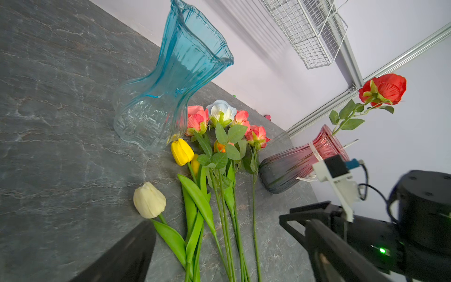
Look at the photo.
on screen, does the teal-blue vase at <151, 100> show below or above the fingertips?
Above
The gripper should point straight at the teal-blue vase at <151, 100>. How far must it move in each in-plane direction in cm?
10 centimeters left, 4 centimeters up
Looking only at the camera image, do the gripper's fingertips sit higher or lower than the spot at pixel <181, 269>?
Higher
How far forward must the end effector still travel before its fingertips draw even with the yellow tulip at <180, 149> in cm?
Approx. 17 centimeters
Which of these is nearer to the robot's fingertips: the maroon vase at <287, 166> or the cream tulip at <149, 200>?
The cream tulip
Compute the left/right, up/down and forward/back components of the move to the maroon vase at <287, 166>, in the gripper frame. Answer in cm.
17 centimeters right, 17 centimeters down, 30 centimeters forward
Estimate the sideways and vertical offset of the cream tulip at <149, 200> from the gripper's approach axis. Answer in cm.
10 centimeters left, 7 centimeters down
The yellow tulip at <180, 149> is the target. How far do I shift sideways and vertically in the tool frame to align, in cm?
8 centimeters left, 5 centimeters down
